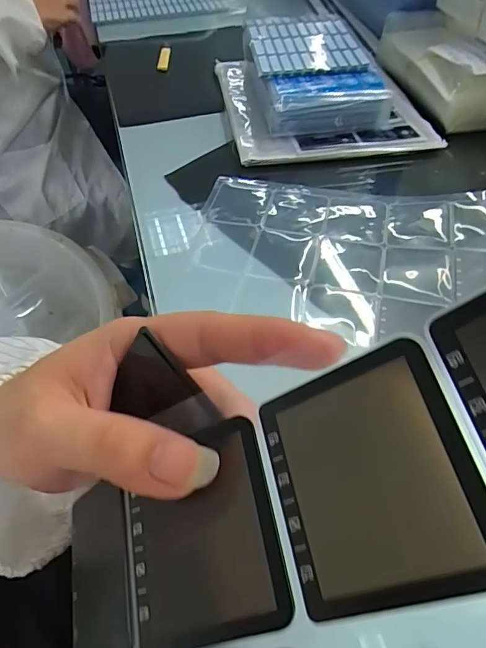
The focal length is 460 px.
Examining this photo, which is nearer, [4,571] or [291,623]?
[291,623]

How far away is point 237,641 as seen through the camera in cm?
11.6

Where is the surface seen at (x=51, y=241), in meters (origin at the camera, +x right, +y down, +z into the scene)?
(-0.302, -0.131, 0.719)

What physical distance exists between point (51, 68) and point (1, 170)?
0.226 m

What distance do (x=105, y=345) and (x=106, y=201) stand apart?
715 millimetres

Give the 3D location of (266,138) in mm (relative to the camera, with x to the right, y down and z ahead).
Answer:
(24, -192, 472)

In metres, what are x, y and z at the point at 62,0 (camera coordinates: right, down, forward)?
(-0.277, -0.499, 0.702)

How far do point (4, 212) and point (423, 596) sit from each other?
35.77 inches

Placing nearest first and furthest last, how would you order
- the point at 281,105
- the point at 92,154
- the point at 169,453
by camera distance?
the point at 169,453 < the point at 281,105 < the point at 92,154

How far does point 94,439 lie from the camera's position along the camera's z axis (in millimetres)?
138

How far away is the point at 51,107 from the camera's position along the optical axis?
81.7cm

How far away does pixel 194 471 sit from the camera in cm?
13.0

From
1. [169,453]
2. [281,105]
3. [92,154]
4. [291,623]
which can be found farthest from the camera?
[92,154]

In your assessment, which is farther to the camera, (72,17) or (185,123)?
(72,17)

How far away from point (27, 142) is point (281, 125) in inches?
21.72

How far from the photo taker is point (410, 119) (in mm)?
487

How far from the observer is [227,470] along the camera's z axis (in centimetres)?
15.6

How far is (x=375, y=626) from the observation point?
101mm

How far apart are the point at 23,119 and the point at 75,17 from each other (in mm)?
187

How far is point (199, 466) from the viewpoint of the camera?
130 mm

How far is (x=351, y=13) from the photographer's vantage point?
30.82 inches

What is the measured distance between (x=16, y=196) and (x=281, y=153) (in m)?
0.572

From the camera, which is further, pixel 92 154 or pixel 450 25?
pixel 92 154
